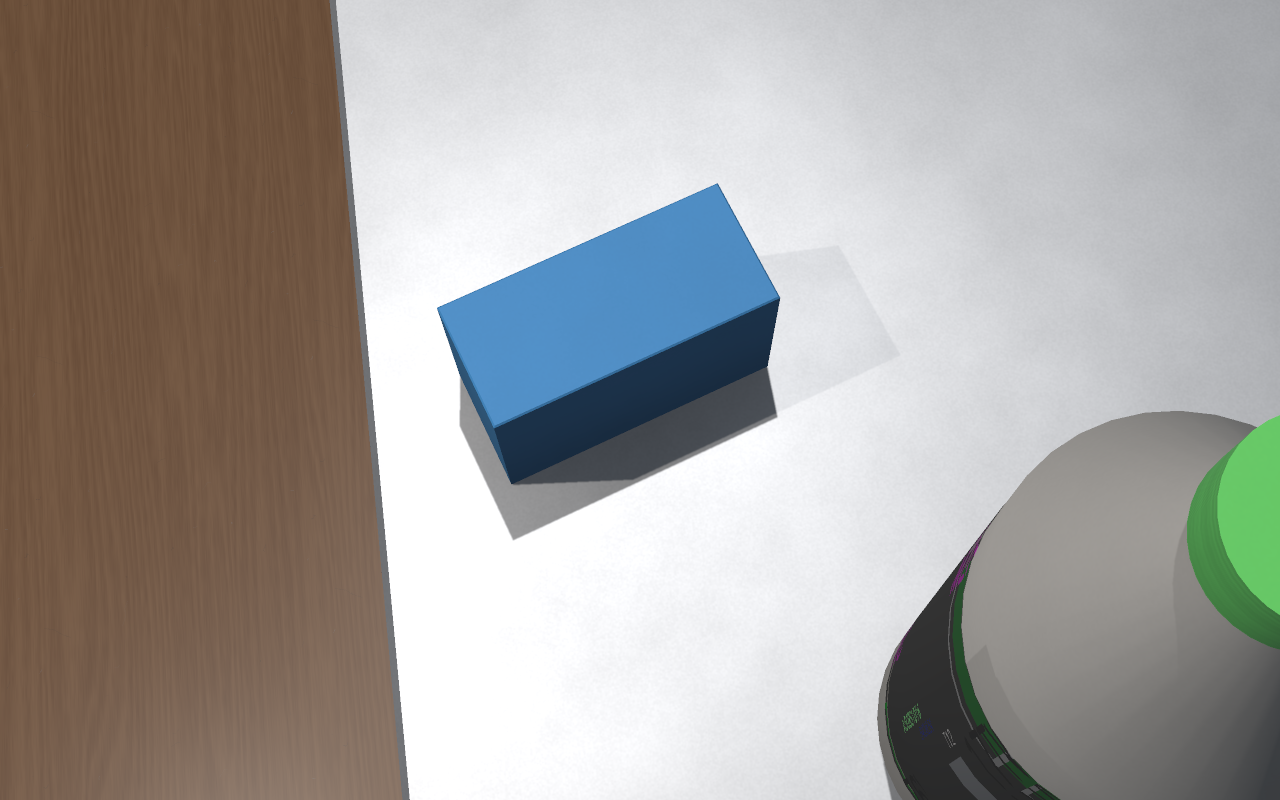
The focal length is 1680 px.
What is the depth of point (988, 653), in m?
0.27
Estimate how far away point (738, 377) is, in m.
0.42
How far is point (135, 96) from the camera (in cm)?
114.6
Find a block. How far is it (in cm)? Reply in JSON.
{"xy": [613, 332], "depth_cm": 38.1}
